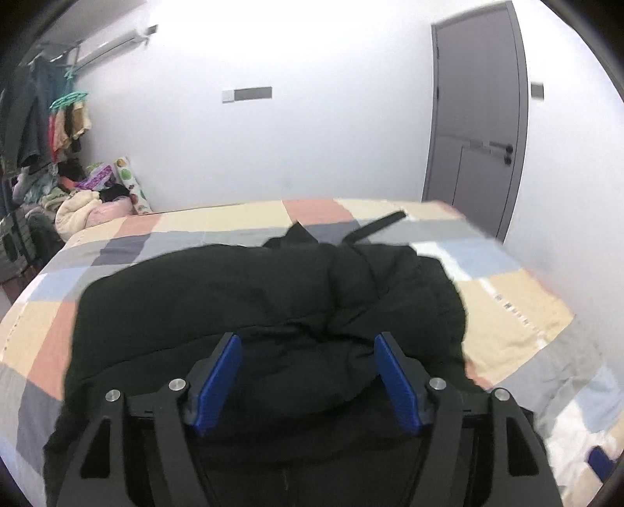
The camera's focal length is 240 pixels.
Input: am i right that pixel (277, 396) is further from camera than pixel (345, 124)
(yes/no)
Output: No.
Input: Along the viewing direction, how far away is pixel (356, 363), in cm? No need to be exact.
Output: Approximately 16 cm.
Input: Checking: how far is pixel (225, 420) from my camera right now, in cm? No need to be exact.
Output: Approximately 13 cm.
